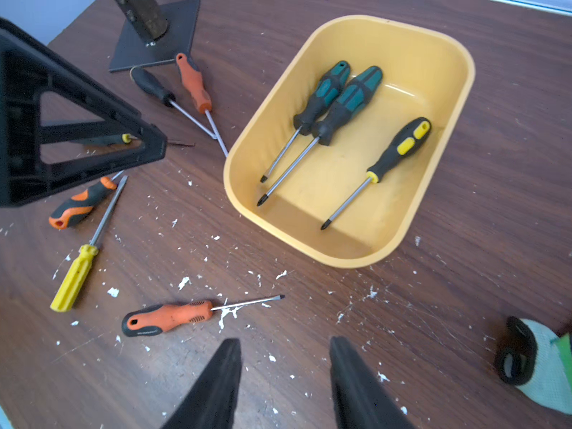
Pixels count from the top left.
Prompt: If a grasp were aimed at the exact centre of this view, on which side of the orange-and-black screwdriver @ (76, 207) would the gripper close, right or left?
a: right
b: left
Response: a: right

Prompt: When the orange-and-black screwdriver @ (76, 207) is dragged toward the photo's centre, which side of it leads, right or left?
a: left
b: right
Response: b: right

